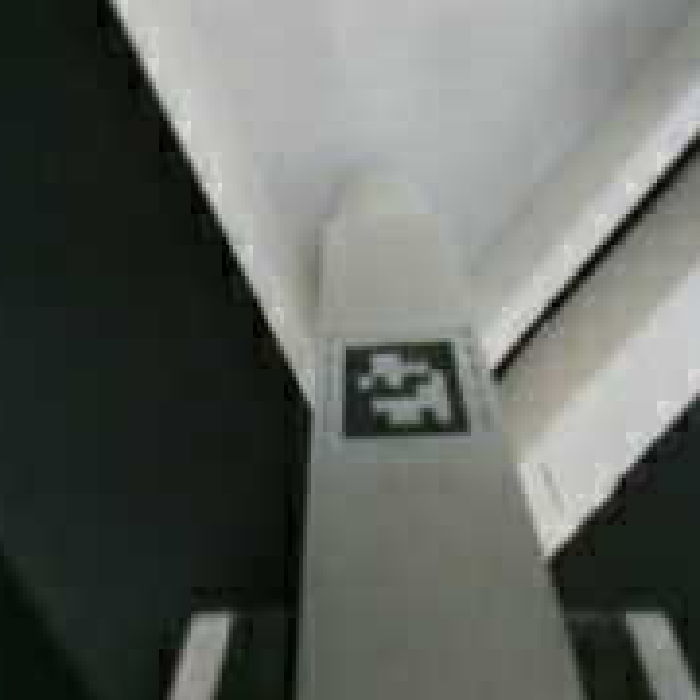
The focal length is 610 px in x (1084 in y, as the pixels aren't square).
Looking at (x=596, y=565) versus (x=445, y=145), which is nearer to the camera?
(x=445, y=145)

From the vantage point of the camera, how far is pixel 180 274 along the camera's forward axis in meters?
0.187

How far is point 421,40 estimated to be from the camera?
17.4 cm

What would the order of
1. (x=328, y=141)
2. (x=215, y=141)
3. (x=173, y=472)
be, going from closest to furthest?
(x=215, y=141), (x=328, y=141), (x=173, y=472)

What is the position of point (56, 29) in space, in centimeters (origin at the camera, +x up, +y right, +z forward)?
(4.9, -8.0, 17.2)

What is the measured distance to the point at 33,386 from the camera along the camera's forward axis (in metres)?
0.194

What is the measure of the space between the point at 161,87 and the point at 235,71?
1.15 inches

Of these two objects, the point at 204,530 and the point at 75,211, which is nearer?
the point at 75,211

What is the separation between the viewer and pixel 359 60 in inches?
6.87

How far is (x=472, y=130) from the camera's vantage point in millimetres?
179

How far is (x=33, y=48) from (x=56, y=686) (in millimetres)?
120

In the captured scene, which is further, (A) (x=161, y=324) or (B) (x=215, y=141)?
(A) (x=161, y=324)

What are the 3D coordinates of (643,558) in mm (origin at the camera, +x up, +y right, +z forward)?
(-41, 103, 212)

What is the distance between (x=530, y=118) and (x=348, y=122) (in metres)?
0.054

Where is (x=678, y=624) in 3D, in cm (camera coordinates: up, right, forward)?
(-5.6, 11.8, 21.7)

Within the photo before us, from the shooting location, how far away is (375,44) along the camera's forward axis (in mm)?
174

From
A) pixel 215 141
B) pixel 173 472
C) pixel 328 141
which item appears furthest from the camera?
pixel 173 472

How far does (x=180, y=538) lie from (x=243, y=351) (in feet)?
0.141

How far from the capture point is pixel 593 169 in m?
0.171

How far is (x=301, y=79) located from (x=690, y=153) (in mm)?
113

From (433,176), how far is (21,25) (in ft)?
0.382

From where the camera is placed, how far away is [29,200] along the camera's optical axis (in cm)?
18.2

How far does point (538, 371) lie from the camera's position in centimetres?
17.6
